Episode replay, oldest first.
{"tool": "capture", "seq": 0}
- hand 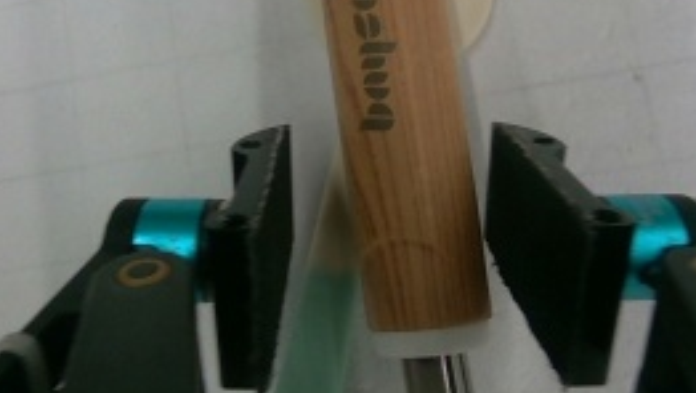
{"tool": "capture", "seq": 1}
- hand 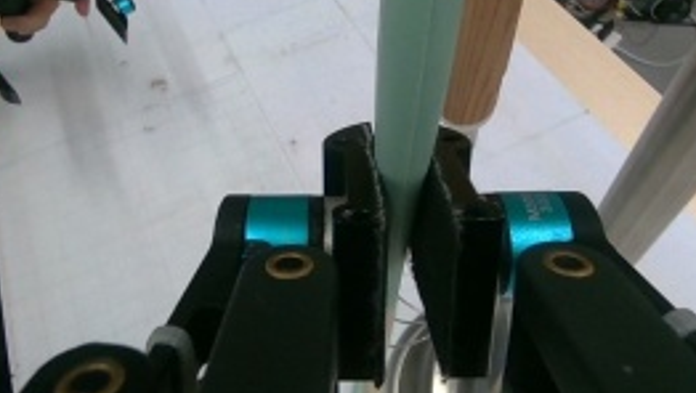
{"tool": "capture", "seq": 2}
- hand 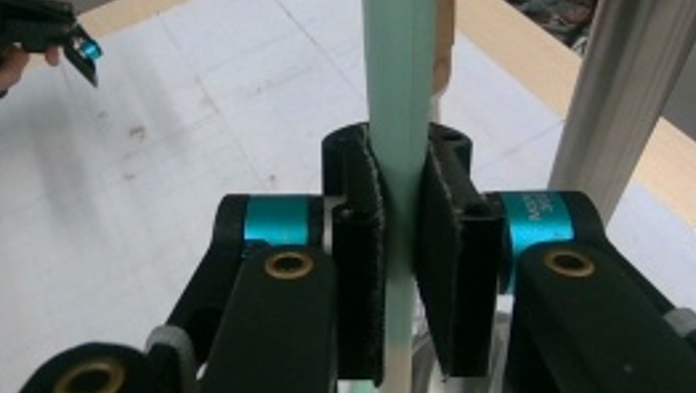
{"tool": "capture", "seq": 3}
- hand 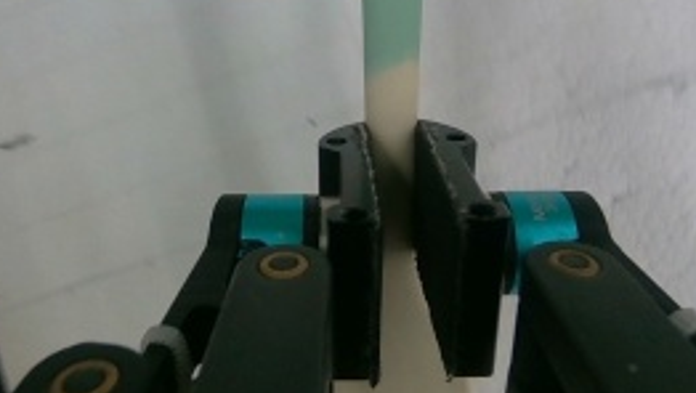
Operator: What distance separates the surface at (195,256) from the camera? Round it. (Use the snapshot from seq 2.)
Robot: 47 centimetres
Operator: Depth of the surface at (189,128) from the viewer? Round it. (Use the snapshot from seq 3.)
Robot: 15 centimetres
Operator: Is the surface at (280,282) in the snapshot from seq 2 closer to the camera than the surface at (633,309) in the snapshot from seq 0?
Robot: Yes
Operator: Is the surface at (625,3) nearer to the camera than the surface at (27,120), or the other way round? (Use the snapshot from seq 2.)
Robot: The surface at (625,3)
